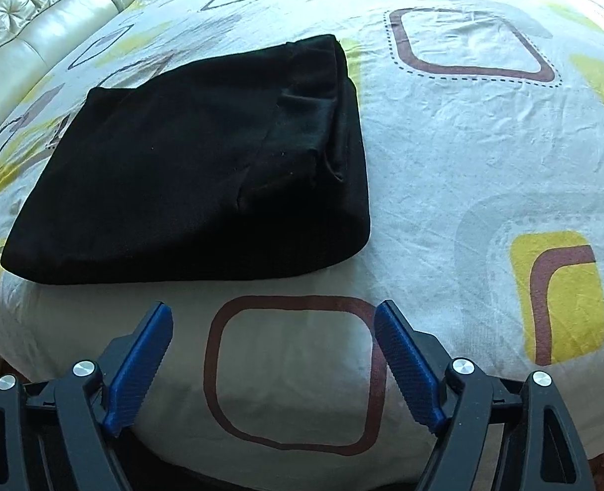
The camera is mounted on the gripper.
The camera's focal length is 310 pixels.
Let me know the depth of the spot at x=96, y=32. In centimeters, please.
88.4 centimeters
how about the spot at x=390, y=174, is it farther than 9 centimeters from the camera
yes
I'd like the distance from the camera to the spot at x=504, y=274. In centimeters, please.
13.5 centimeters
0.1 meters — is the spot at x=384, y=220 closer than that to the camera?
no
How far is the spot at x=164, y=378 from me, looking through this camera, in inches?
5.8 inches
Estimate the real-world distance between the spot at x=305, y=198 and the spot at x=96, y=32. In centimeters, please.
149.4 centimeters
